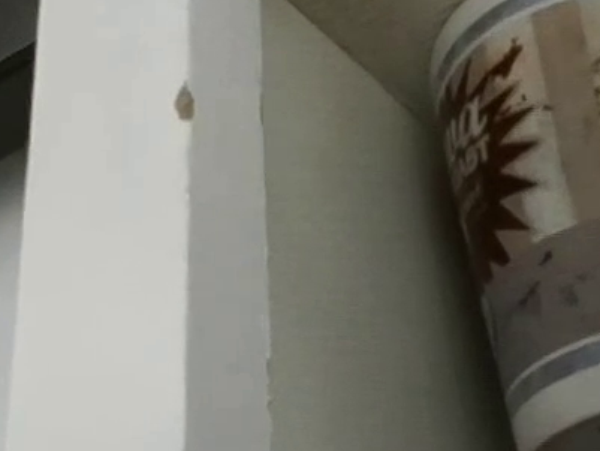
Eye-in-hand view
**Question:** Please determine whether the point at (301, 379) is closer to the camera than the point at (506, 98).
[1] No [2] Yes
**Answer:** 2

**Question:** Please determine whether the point at (503, 35) is closer to the camera than the point at (71, 228).
[1] Yes [2] No
**Answer:** 2

**Question:** Please determine whether the point at (78, 197) is closer to the camera than the point at (308, 219).
[1] No [2] Yes
**Answer:** 2

**Question:** how far away is the point at (127, 366) from the camera in this shot
[1] 181mm [2] 85mm
**Answer:** 1

**Question:** How far would I have to move to get from the point at (301, 379) to the point at (127, 366) in a straight line?
[1] 76mm [2] 47mm
**Answer:** 2

